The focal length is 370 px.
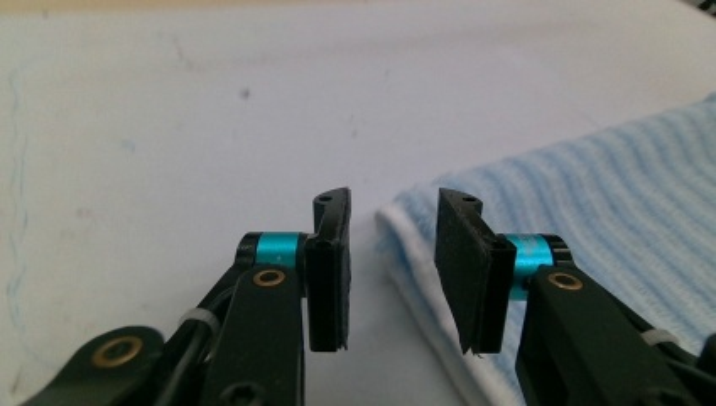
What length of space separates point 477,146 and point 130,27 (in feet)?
0.662

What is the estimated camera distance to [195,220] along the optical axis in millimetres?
133

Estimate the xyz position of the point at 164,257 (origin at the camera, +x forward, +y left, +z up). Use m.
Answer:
(0.122, 0.065, -0.018)

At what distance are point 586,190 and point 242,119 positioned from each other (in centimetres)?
16.7

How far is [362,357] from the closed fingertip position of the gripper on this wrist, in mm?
41

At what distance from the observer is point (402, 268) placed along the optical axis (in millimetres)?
126

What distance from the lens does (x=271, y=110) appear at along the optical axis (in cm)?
17.9

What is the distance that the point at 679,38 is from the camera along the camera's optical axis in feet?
1.146

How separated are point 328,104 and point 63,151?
115 mm

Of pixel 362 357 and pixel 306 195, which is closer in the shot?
pixel 362 357

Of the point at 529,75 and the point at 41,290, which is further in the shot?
the point at 529,75

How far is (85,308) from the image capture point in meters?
0.108

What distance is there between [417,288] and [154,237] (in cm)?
9.2

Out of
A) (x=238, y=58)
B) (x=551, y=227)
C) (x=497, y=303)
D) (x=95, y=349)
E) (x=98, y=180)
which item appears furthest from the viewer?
(x=238, y=58)

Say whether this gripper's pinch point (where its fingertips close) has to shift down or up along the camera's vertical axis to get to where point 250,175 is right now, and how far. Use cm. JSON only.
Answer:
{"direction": "up", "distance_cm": 1.9}

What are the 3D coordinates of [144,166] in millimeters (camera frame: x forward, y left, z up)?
(145, 85, 14)

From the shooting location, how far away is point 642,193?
0.183 meters

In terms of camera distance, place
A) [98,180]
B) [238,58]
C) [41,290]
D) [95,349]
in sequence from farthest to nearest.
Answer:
1. [238,58]
2. [98,180]
3. [41,290]
4. [95,349]

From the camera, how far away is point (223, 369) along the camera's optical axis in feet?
0.160

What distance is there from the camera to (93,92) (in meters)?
0.166

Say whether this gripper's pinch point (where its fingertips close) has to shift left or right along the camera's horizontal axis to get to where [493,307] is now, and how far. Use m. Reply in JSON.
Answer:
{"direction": "right", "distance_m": 0.019}

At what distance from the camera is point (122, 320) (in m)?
0.108

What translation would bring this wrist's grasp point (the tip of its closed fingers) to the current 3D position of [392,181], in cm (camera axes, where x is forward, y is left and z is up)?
(4.9, -0.6, 1.7)

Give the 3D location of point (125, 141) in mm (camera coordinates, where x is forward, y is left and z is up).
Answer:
(151, 97, 26)

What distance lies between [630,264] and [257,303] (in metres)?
0.162

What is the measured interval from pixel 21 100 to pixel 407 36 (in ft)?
0.707
